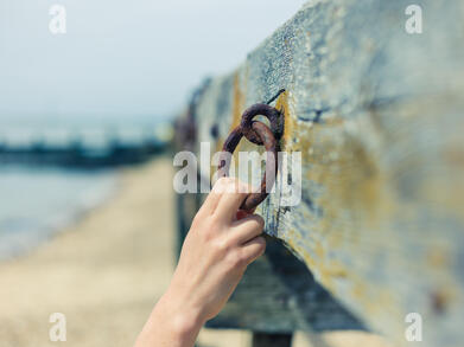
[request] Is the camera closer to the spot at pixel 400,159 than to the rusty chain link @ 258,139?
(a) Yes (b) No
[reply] (a) Yes
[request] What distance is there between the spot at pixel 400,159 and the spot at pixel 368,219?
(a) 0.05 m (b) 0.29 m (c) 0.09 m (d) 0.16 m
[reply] (a) 0.05 m
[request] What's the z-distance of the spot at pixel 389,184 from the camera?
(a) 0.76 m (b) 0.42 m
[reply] (b) 0.42 m
